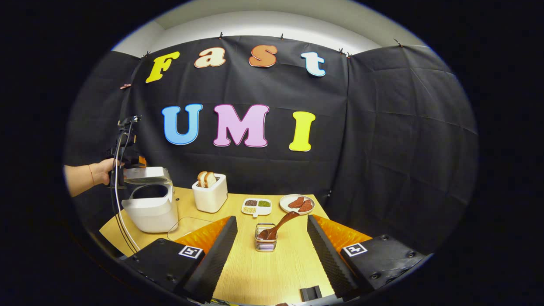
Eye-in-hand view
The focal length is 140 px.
Of the two, point (271, 170) and the wooden spoon located at (279, 225), the farther is point (271, 170).
The chopstick holder located at (266, 244) is at a depth of 380 mm.
The small divided dish located at (256, 206) is at a depth of 692 mm.
From where the picture was taken, the toaster located at (210, 193) is about 584 mm away.
